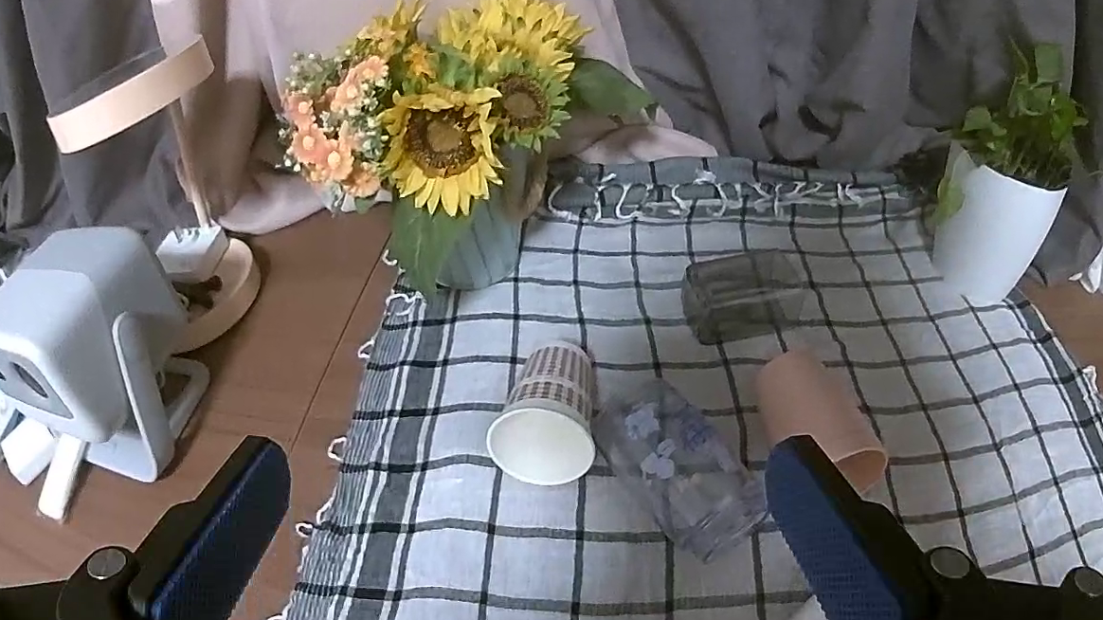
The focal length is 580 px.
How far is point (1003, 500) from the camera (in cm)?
31.7
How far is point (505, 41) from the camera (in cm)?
45.1
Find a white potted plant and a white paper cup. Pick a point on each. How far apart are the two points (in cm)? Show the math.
White potted plant: pixel (1015, 155), depth ≈ 40.4 cm
White paper cup: pixel (541, 442), depth ≈ 37.7 cm
Gap across the image ≈ 51.2 cm
Depth gap = 40.4 - 37.7 = 2.7 cm
Total distance = √(gap across the image² + depth gap²) = √(51.2² + 2.7²) = 51.3 cm
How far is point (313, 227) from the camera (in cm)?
71.1
